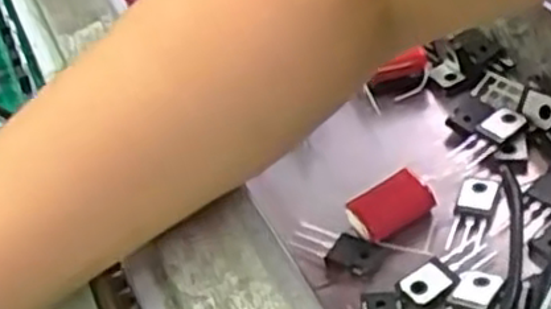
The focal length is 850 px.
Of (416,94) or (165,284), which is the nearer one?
(165,284)

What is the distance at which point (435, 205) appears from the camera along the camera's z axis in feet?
1.16

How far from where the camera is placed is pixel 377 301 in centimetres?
31.9

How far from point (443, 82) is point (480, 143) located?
1.96 inches

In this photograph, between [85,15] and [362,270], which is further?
[85,15]

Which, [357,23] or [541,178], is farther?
[541,178]

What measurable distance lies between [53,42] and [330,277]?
0.558ft

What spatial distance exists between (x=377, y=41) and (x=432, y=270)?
0.307 feet

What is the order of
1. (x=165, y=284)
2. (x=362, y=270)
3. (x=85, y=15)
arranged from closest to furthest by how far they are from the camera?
(x=165, y=284) → (x=362, y=270) → (x=85, y=15)

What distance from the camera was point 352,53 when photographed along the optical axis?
0.29 meters

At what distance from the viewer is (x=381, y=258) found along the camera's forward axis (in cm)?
33.7

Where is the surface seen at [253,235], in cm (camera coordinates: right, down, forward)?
(-0.7, 2.7, 28.4)

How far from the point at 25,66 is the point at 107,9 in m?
0.05

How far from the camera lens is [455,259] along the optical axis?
1.083 feet

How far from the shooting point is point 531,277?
0.31m

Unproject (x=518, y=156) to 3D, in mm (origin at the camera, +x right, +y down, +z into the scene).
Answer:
(106, 1, 364)

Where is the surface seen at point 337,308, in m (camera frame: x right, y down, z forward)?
(0.024, 0.058, 0.321)

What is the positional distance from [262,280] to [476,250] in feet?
0.35

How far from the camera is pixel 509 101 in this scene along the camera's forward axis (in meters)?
0.39

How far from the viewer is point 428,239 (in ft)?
1.13

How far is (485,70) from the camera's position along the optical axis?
0.40 metres

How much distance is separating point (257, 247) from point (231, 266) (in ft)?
0.04

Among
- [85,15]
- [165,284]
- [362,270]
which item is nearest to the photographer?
[165,284]
